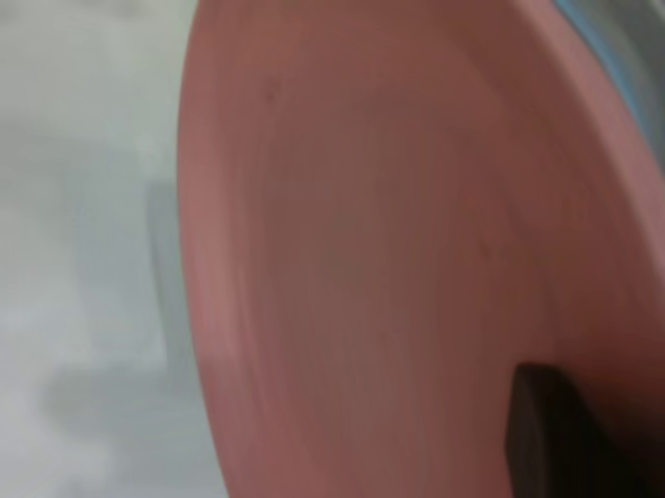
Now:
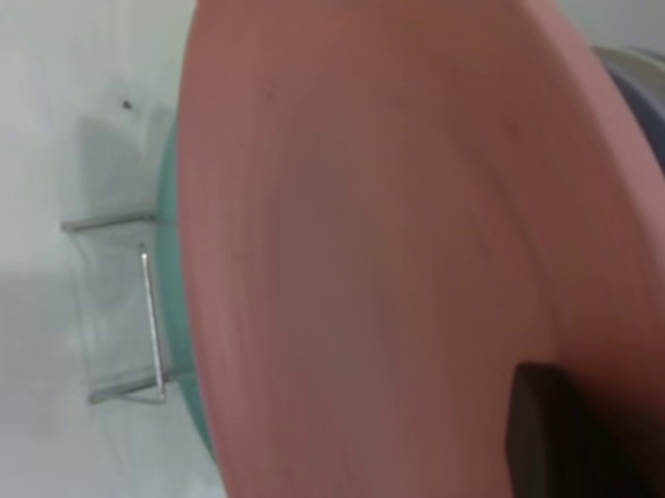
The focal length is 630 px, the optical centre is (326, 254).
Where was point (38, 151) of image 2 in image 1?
[145, 161]
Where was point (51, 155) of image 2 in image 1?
[156, 161]
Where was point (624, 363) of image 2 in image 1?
on the gripper
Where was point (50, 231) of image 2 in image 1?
[173, 226]
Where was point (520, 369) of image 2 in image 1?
on the gripper
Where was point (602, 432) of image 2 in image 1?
on the gripper
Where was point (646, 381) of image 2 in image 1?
on the gripper
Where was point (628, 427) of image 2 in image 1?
on the gripper
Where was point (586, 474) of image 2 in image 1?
on the gripper
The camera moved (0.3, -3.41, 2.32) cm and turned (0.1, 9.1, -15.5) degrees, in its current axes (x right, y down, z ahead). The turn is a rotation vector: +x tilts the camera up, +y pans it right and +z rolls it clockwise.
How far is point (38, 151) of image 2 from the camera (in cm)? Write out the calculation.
Match in image 1: (145, 161)
Lens distortion: small
Without the rotation = (145, 161) rotated by (-0.1, -9.1, 15.5) degrees = (66, 95)
Disparity in y = 95 - 151 = -56 px
Pixels from centre = 95 - 254 = -159 px
Depth = (focal length · move down - pixels from centre · move ahead) / disparity = (630 · (-3.41) - (-159) · 2.32) / (-56) = (-2148.3 - (-368.88)) / (-56) = -1779.42 / (-56) = 31.8 cm
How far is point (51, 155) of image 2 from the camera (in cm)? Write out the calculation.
Match in image 1: (156, 161)
Lens distortion: small
Without the rotation = (156, 161) rotated by (-0.1, -9.1, 15.5) degrees = (78, 99)
Disparity in y = 99 - 155 = -56 px
Pixels from centre = 99 - 254 = -155 px
Depth = (focal length · move down - pixels from centre · move ahead) / disparity = (630 · (-3.41) - (-155) · 2.32) / (-56) = (-2148.3 - (-359.6)) / (-56) = -1788.7 / (-56) = 31.9 cm
